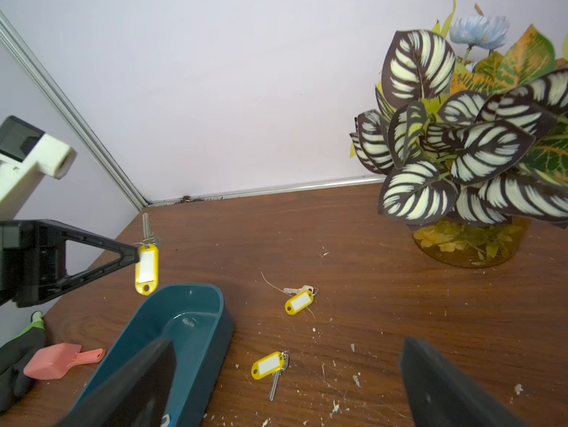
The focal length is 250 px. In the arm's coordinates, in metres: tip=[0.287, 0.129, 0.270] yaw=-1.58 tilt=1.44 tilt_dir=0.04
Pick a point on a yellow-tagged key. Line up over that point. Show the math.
Yellow-tagged key: at (147, 272)
Going straight down, the gripper lands: below the picture
Error right in the picture ≈ -0.169 m
Error up in the picture ≈ 0.131 m
Picture right, in the arm's axes = (cos(yaw), sin(yaw)) = (cos(-1.58), sin(-1.58)) = (-0.009, -1.000)
Picture up, in the arm's axes = (-sin(yaw), cos(yaw)) = (1.000, -0.009)
Move = error right · picture right + error up · picture up = -0.169 · (-0.009, -1.000) + 0.131 · (1.000, -0.009) = (0.133, 0.168) m
Target = tip + move = (0.287, 0.129) + (0.133, 0.168) = (0.420, 0.297) m
Length of the move = √(0.133² + 0.168²) = 0.214 m
Lined up to begin with (within 0.02 m)? 0.214 ≥ 0.02, so no
